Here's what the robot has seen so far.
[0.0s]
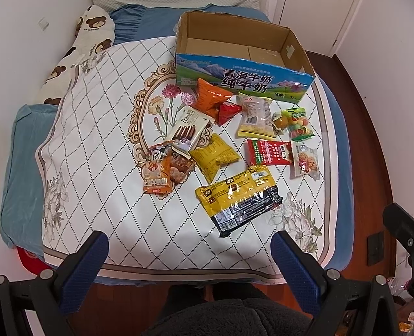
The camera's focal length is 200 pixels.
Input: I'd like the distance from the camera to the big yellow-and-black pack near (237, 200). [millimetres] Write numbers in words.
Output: six hundred fourteen millimetres
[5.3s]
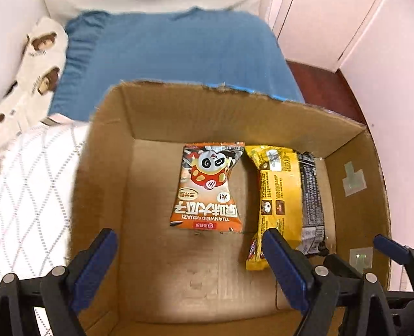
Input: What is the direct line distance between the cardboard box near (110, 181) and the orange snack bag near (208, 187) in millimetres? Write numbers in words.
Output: one hundred four millimetres
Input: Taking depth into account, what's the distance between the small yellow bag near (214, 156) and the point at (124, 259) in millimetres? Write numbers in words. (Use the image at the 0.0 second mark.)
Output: four hundred sixty-three millimetres
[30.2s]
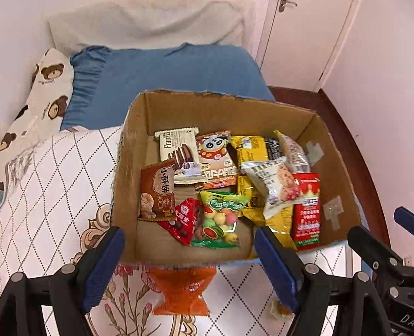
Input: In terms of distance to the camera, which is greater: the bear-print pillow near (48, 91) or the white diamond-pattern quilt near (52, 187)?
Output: the bear-print pillow
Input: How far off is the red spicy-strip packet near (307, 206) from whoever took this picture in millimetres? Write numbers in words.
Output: two hundred eighty-three millimetres
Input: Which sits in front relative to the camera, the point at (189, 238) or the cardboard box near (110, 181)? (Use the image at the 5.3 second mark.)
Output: the cardboard box near (110, 181)
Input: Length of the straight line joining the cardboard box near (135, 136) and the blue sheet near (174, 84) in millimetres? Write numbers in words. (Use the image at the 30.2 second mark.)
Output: seven hundred fifty-two millimetres
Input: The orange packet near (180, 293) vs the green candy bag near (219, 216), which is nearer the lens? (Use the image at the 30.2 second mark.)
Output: the orange packet
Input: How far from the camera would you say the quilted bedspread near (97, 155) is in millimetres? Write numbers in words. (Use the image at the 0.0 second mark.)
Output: six hundred fifty-seven millimetres
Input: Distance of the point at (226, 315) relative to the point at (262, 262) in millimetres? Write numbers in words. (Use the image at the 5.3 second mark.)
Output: seventy-six millimetres
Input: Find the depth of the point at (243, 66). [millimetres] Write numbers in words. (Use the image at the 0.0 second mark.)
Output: six hundred three millimetres
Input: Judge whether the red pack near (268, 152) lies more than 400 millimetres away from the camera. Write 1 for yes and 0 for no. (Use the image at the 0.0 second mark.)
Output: 1
